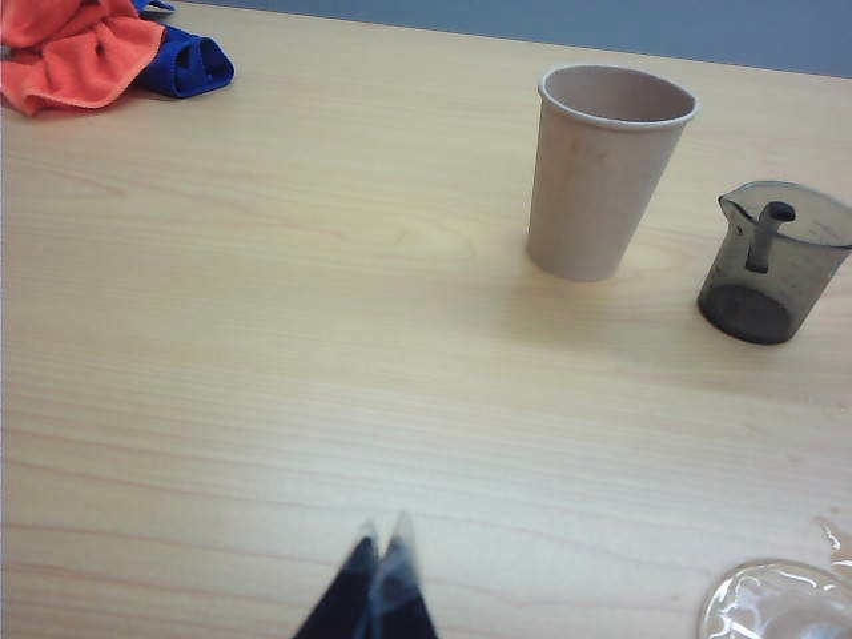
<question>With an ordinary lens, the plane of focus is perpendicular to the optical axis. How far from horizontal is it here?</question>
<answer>48°</answer>
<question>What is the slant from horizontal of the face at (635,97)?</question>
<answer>69°</answer>
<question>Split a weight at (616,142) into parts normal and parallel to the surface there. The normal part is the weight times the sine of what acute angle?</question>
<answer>7°</answer>
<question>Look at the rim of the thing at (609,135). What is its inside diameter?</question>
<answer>6.7 cm</answer>
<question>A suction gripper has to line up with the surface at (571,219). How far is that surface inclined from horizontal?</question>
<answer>83°</answer>
